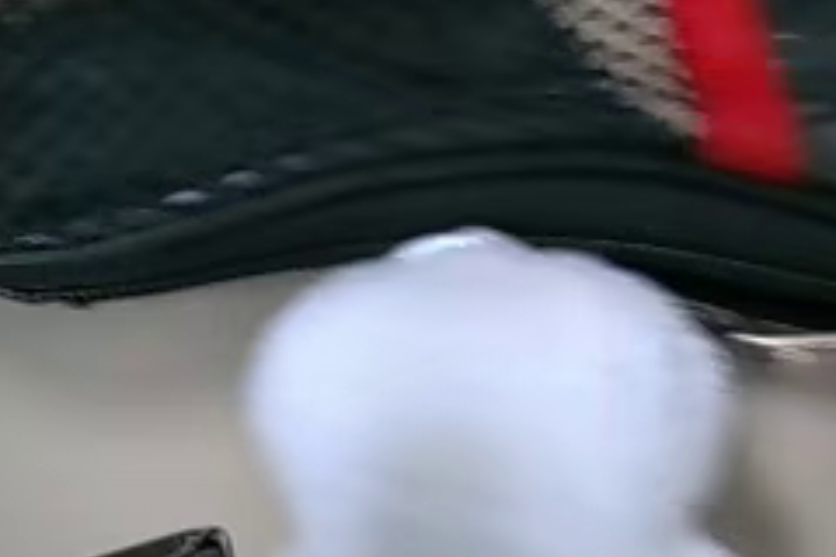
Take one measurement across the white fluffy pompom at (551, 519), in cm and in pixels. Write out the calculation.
Real size ≈ 5.1 cm
Edges: (290, 552), (709, 500)
Size in pixels = √((709 − 290)² + (552 − 500)²) = 422 px
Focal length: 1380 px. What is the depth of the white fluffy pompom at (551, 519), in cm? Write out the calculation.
Distance from the camera = focal length × real size ÷ size in pixels = 1380 × 5.1 ÷ 422 = 16.7 cm
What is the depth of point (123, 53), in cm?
17.5
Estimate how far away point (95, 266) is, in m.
0.17
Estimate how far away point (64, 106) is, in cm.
17.4
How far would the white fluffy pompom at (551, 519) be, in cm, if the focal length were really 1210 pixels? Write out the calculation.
Distance from the camera = focal length × real size ÷ size in pixels = 1210 × 5.1 ÷ 422 = 14.6 cm
